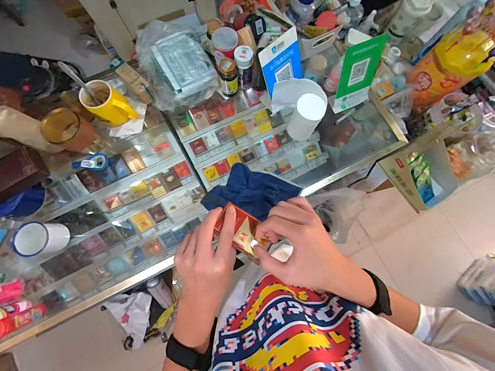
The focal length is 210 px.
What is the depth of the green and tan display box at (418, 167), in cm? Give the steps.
Opposite edges: (384, 171), (455, 127)
Actual size: about 27.0 cm
Size in the image = sqrt((455 - 384)^2 + (171 - 127)^2) = 84 px
Distance = focal length * actual size / size in the image = 210 * 27.0 / 84 = 67.5 cm
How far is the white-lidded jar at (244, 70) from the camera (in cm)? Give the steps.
Opposite edges: (243, 45), (243, 89)
Actual size: about 12.1 cm
Size in the image = 89 - 45 = 44 px
Distance = focal length * actual size / size in the image = 210 * 12.1 / 44 = 57.8 cm
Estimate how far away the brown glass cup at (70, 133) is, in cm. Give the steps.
Opposite edges: (42, 119), (100, 148)
Actual size: about 16.7 cm
Size in the image = sqrt((100 - 42)^2 + (148 - 119)^2) = 65 px
Distance = focal length * actual size / size in the image = 210 * 16.7 / 65 = 54.0 cm
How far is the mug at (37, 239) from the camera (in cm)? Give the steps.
Opposite edges: (11, 243), (70, 232)
Actual size: about 14.3 cm
Size in the image = sqrt((70 - 11)^2 + (243 - 232)^2) = 60 px
Distance = focal length * actual size / size in the image = 210 * 14.3 / 60 = 50.0 cm
